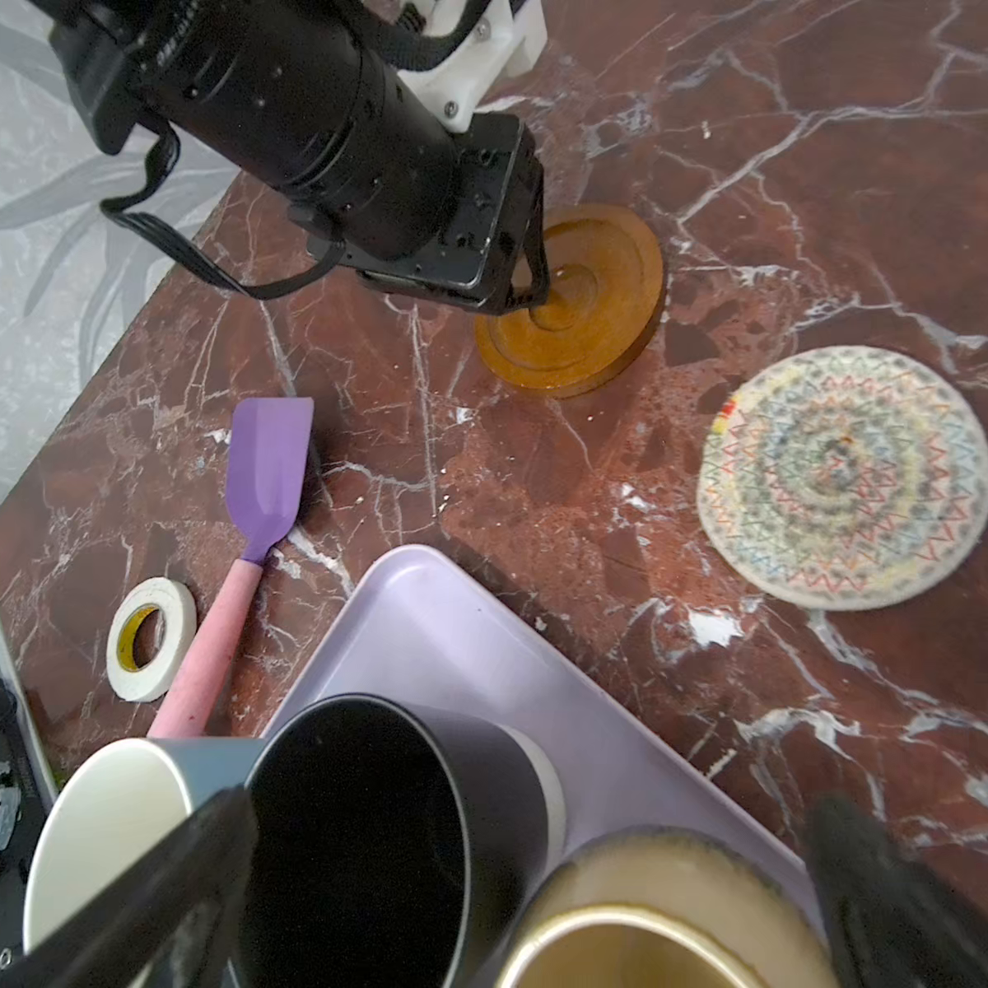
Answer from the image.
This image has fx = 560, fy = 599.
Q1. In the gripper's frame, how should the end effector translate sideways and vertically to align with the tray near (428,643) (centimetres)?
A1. left 4.4; down 10.3

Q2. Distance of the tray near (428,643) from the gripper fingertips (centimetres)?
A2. 19.6

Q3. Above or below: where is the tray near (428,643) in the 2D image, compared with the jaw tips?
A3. above

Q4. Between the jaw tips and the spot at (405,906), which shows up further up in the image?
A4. the jaw tips

